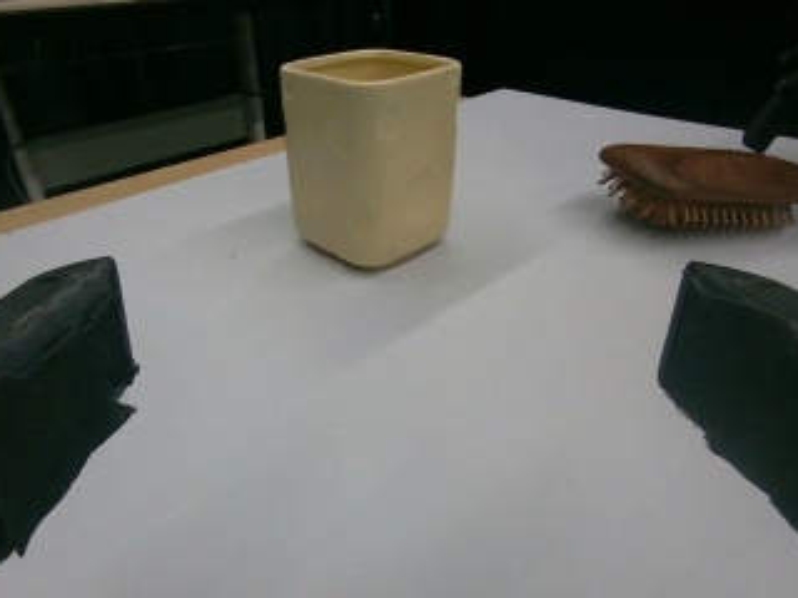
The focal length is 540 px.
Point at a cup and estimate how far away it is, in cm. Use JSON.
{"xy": [370, 98], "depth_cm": 26.5}
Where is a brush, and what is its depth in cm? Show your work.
Position in the image: (684, 188)
Edge pixels: (738, 227), (742, 152)
Apparent size = √((742 − 738)² + (227 − 152)²) = 75 px
True size ≈ 4.9 cm
Distance = focal length × true size / apparent size = 540 × 4.9 / 75 = 35.3 cm
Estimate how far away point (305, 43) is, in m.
2.064
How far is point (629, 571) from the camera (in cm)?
17.1
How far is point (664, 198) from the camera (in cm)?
34.3
